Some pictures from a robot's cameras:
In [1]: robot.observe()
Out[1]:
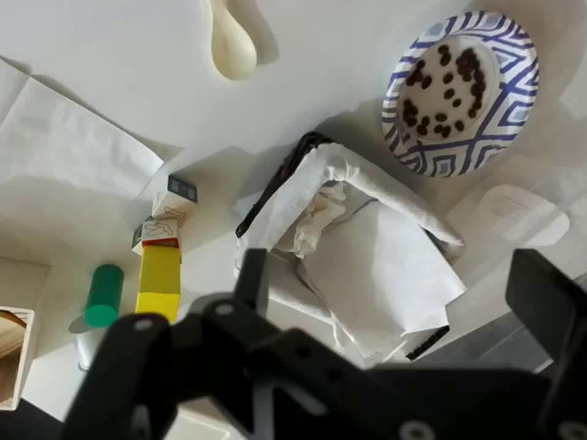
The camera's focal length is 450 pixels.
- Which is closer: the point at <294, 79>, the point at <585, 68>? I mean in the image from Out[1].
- the point at <294, 79>
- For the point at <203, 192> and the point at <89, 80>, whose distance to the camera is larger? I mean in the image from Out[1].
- the point at <203, 192>
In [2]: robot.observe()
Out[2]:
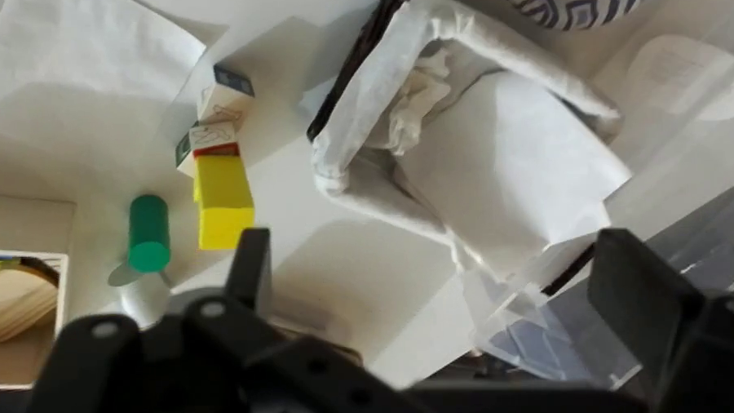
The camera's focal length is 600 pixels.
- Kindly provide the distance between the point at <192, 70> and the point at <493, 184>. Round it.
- 23 centimetres
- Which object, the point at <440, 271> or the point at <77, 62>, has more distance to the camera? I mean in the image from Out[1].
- the point at <440, 271>
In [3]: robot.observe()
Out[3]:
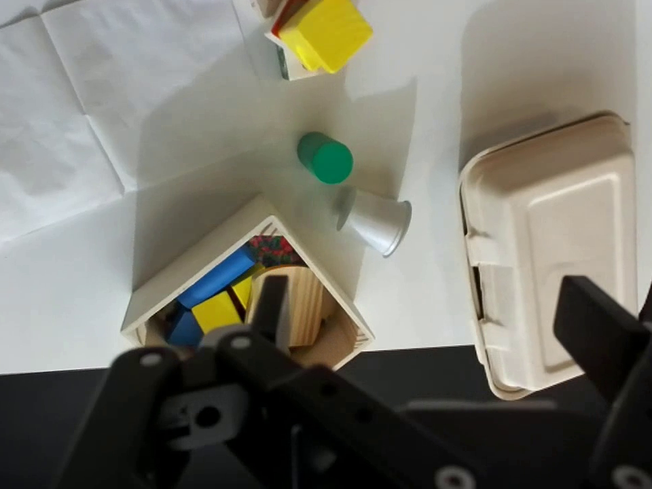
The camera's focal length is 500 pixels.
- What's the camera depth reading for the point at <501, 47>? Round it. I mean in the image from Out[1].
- 41 centimetres
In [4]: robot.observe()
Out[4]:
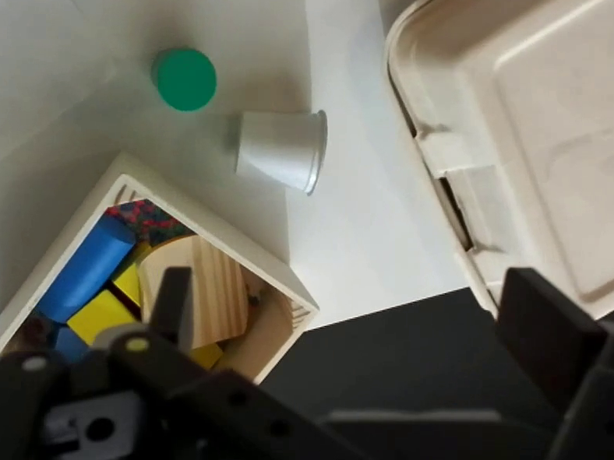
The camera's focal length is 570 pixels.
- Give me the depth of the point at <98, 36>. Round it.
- 30 centimetres
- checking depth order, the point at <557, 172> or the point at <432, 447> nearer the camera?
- the point at <432, 447>
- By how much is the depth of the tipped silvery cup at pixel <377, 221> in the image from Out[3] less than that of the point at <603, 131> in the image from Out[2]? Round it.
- 6 centimetres
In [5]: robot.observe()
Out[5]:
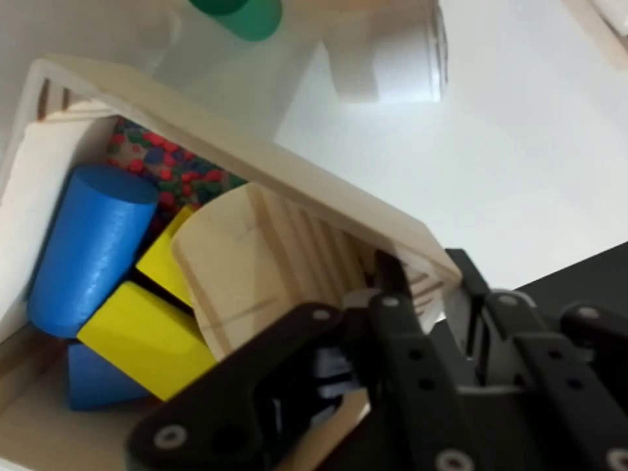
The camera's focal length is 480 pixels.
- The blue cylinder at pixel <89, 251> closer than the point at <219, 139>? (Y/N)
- N
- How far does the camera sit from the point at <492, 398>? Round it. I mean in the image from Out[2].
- 10 centimetres
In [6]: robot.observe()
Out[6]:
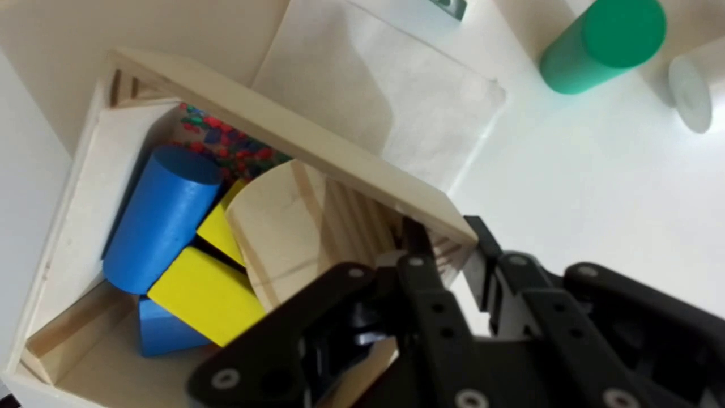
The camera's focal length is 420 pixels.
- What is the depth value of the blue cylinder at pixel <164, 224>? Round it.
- 18 centimetres
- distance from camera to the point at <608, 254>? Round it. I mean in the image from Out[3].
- 40 centimetres
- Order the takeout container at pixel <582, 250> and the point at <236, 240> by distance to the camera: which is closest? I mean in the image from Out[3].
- the point at <236, 240>
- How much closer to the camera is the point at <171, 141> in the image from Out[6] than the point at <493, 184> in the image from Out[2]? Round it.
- 26 centimetres
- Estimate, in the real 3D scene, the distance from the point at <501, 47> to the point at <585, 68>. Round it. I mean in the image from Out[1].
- 11 centimetres
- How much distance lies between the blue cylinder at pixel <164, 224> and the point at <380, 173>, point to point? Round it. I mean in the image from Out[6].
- 10 centimetres
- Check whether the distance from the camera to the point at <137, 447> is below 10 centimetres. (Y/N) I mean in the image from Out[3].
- Y
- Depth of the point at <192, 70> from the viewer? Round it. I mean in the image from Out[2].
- 40 centimetres
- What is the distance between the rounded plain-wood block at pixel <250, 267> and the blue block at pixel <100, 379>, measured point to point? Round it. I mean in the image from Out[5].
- 8 centimetres
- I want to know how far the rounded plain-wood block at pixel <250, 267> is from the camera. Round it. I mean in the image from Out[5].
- 18 centimetres
